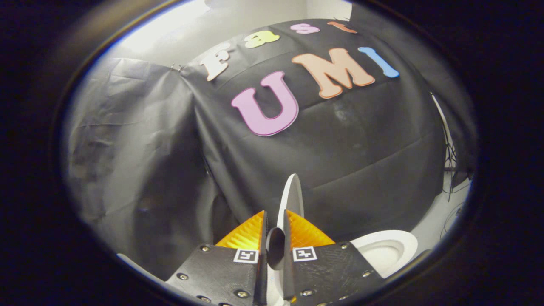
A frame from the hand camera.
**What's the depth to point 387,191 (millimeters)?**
The camera is 489mm from point 387,191.

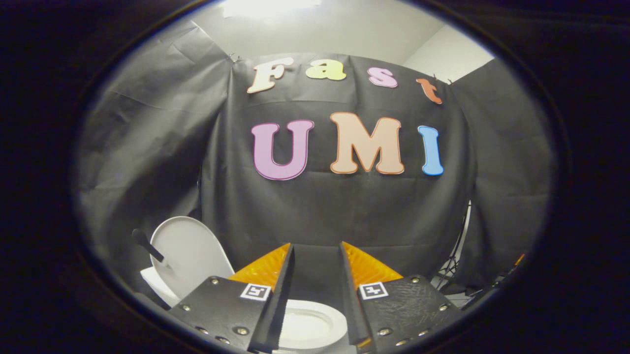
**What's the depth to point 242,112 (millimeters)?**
The camera is 747mm from point 242,112.

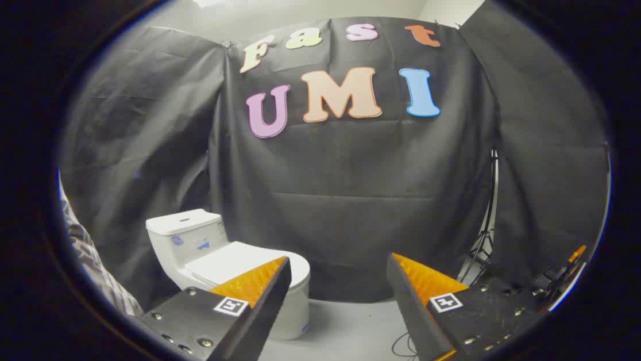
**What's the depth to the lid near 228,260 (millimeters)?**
The camera is 651mm from the lid near 228,260.

